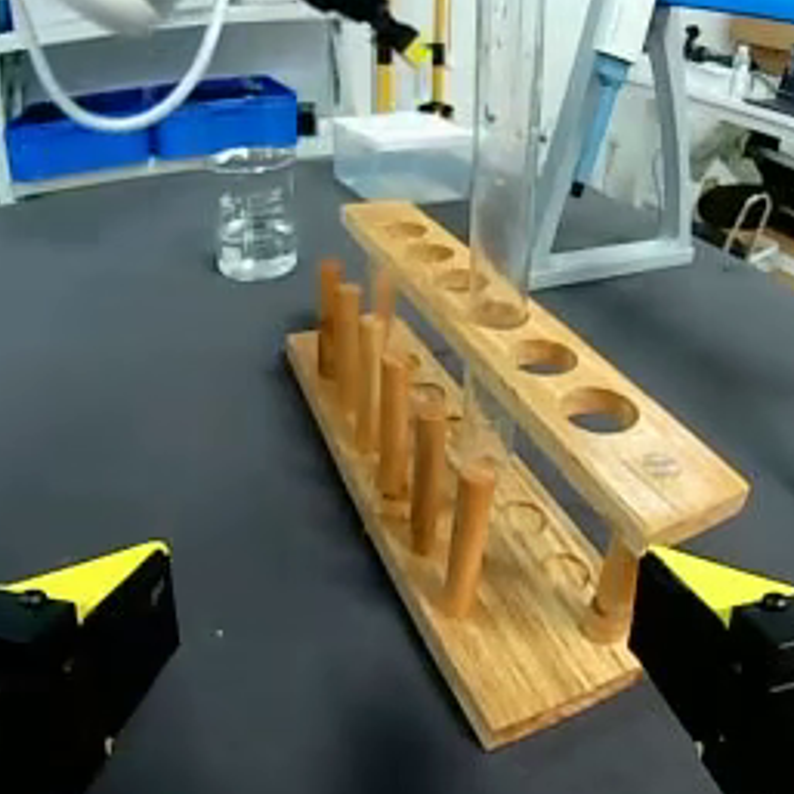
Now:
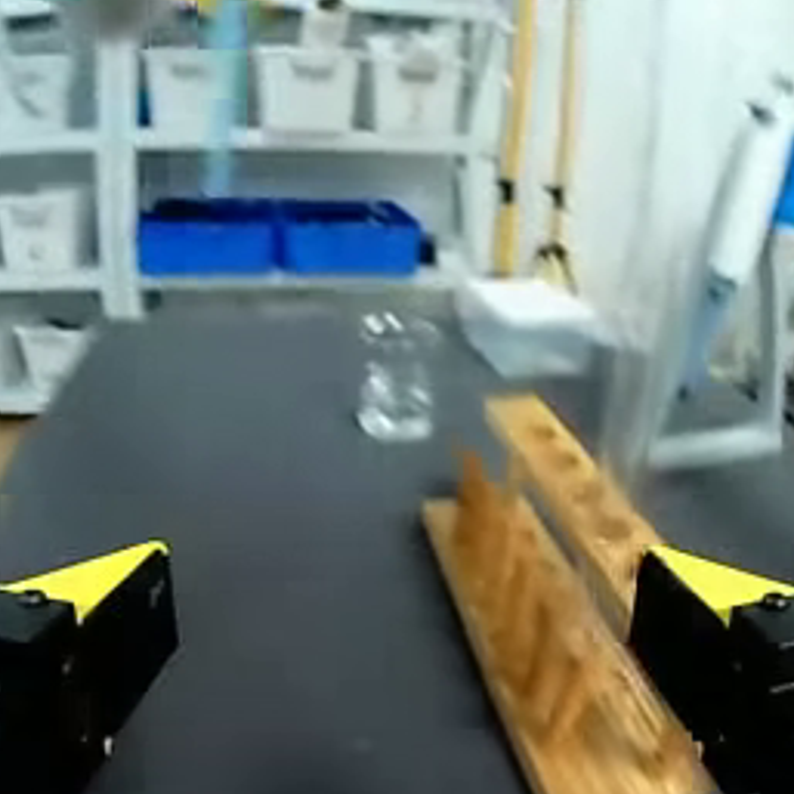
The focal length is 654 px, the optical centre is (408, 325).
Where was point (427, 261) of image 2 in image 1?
[307, 131]
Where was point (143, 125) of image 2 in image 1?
[5, 29]
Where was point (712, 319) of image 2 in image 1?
[602, 105]
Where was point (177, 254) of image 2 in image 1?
[51, 156]
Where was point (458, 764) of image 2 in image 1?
[346, 643]
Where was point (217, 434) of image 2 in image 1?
[68, 301]
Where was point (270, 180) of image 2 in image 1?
[139, 68]
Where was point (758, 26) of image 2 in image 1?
out of view
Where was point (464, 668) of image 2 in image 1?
[345, 521]
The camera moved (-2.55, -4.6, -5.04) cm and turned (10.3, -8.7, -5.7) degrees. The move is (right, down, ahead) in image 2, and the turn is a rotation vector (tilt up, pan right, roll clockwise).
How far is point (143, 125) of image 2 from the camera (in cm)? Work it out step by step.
Match in image 1: (5, 29)
Lens distortion: too large to triangulate
Depth by eye: about 177.1 cm
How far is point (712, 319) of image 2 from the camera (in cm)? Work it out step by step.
Match in image 1: (602, 105)
Lens distortion: too large to triangulate
Depth by eye: about 41.0 cm
